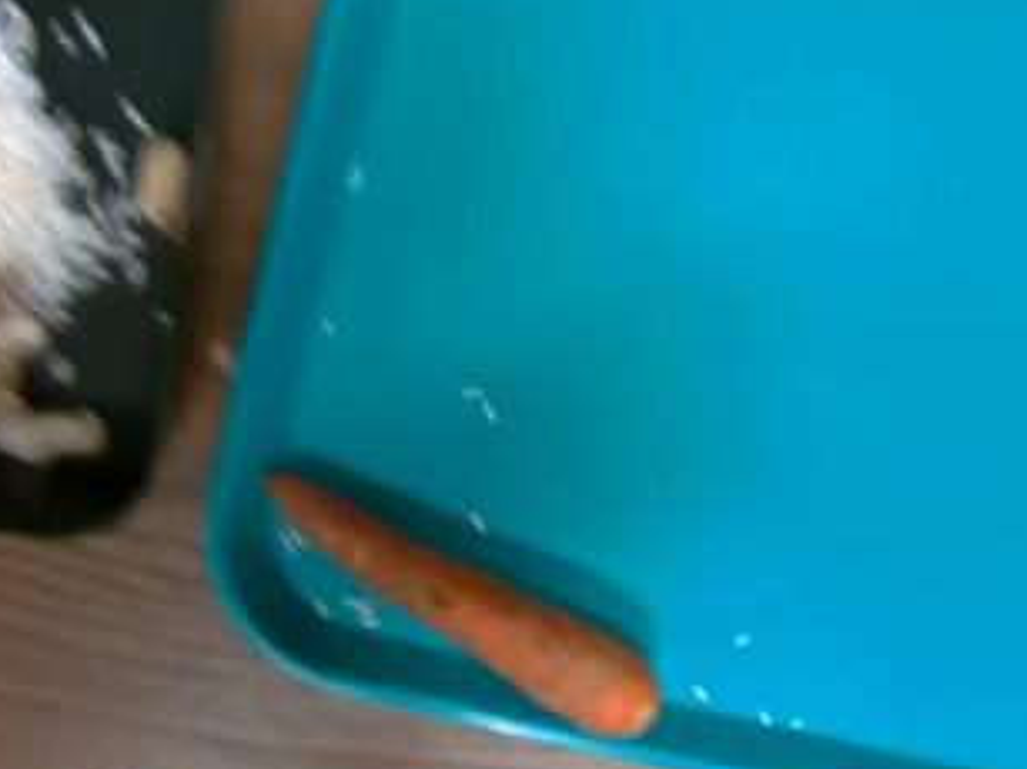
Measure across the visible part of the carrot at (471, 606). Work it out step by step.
Actual span ≈ 12.9 cm
Endpoints: (268, 484), (658, 718)
Apparent span = √((658 - 268)² + (718 - 484)²) = 455 px
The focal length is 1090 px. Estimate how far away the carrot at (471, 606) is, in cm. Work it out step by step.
Depth = focal length × actual span / apparent span = 1090 × 12.9 / 455 = 30.9 cm
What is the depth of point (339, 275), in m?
0.299
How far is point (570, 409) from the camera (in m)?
0.318
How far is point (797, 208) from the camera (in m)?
0.313
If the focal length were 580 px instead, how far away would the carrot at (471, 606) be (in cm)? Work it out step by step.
Depth = focal length × actual span / apparent span = 580 × 12.9 / 455 = 16.4 cm
